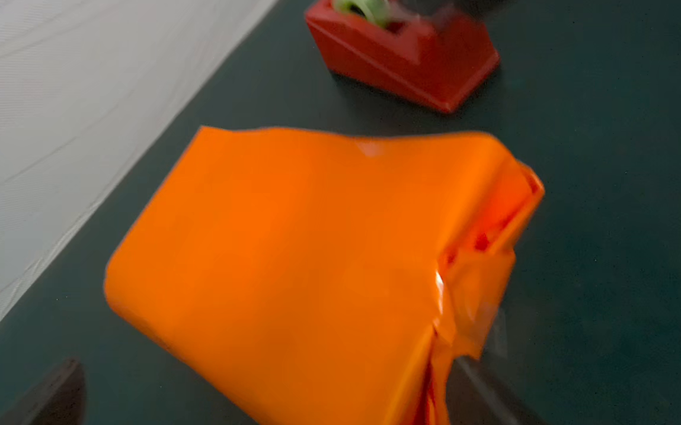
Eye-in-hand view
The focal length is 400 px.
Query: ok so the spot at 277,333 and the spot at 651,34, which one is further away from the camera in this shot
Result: The spot at 651,34
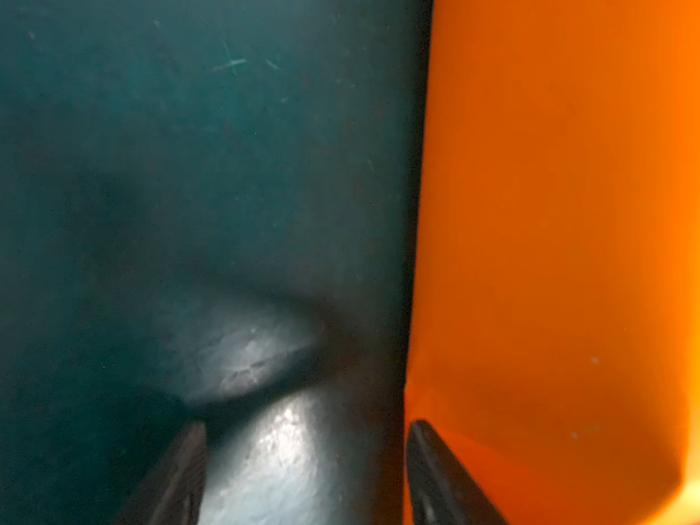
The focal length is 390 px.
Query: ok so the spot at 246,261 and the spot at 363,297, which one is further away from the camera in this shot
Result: The spot at 363,297
